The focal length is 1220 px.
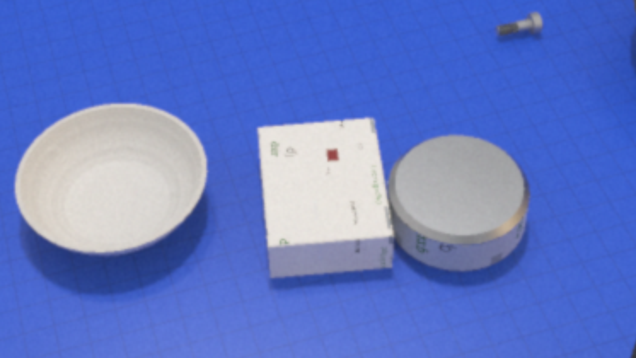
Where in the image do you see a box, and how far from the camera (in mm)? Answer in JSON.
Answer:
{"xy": [324, 198], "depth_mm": 733}

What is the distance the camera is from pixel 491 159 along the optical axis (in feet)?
2.452

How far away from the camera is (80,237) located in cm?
75.0

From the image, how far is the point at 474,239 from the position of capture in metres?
0.712

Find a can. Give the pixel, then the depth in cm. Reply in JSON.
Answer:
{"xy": [457, 202], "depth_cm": 72.7}

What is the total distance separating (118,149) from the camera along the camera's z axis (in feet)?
2.596

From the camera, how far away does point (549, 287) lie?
73.0 cm
